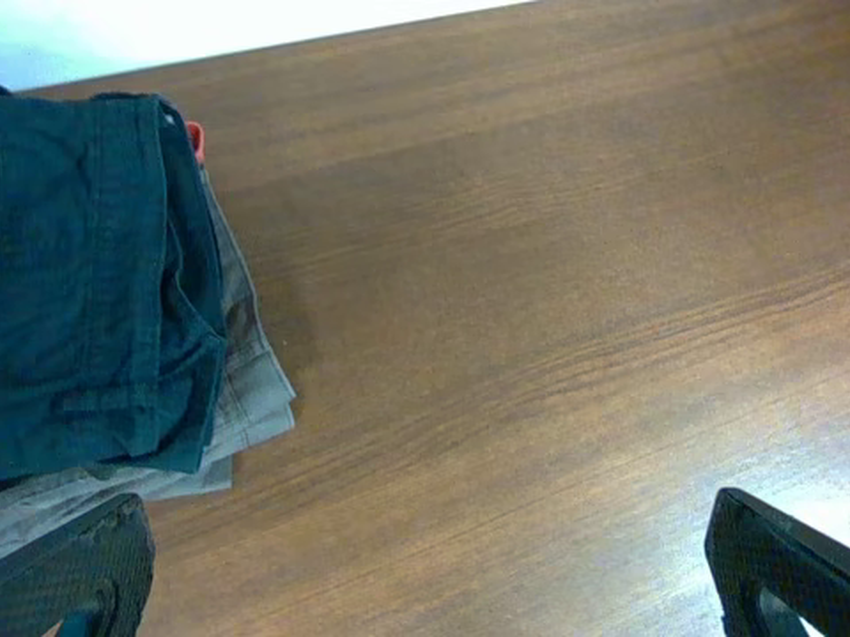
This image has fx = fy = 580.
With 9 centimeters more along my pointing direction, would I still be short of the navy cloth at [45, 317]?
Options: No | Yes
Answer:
Yes
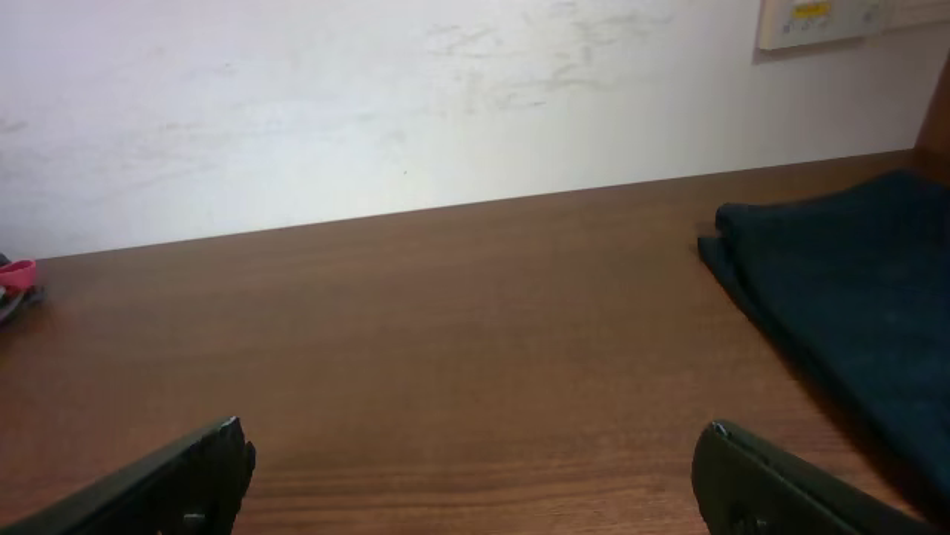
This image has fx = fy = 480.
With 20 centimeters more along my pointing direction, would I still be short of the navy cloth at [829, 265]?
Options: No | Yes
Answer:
Yes
